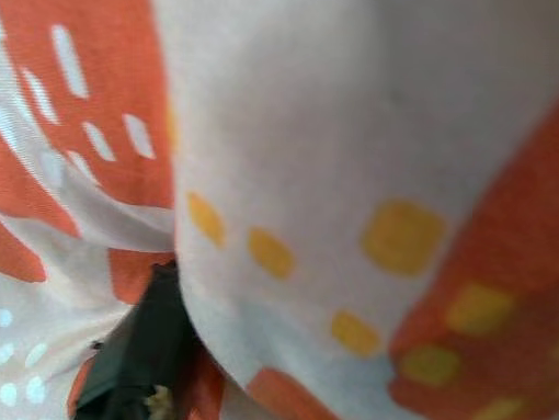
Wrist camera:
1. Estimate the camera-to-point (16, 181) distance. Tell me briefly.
Close to 9.3 cm.
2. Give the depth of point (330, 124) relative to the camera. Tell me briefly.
It's roughly 6.4 cm from the lens.
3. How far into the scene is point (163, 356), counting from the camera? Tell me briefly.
6.9 cm, roughly.
